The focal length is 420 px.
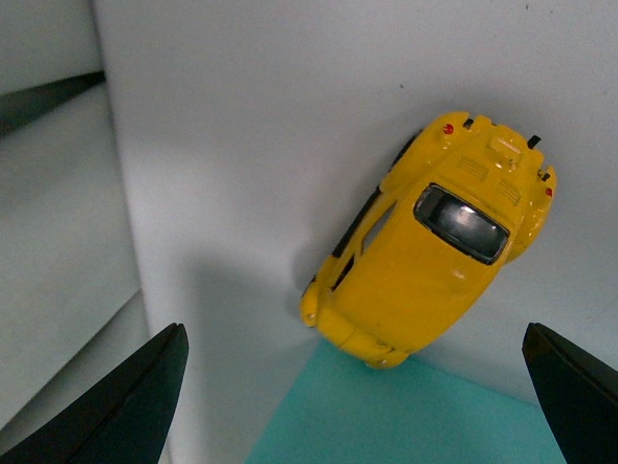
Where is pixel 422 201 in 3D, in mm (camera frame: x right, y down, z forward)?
(34, -9, 123)

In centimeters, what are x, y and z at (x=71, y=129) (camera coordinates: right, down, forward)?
(-8.9, -3.8, 15.6)

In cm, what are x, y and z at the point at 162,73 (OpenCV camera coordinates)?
(-6.0, -6.5, 17.2)

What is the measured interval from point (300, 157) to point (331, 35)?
0.152 ft

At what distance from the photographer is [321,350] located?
18.4cm

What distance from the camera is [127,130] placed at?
18.9 centimetres

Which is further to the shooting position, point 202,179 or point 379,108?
point 202,179

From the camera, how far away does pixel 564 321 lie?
165 mm

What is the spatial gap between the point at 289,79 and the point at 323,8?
0.085ft

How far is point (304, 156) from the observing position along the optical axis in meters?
0.17

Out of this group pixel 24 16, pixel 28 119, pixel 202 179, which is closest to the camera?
pixel 24 16

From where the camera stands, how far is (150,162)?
19.9cm

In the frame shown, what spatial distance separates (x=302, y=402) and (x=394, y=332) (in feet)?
0.16

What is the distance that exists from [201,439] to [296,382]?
0.18 metres

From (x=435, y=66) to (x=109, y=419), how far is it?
13.0cm

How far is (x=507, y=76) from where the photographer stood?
130 millimetres

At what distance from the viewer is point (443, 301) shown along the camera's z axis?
0.13 metres

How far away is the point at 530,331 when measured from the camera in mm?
97

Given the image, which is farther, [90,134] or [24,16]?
[90,134]

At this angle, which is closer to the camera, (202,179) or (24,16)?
(24,16)

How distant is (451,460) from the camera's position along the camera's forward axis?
0.15 metres

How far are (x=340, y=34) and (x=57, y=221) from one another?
0.12 m

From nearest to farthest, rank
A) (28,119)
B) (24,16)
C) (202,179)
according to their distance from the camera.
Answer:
(24,16), (28,119), (202,179)
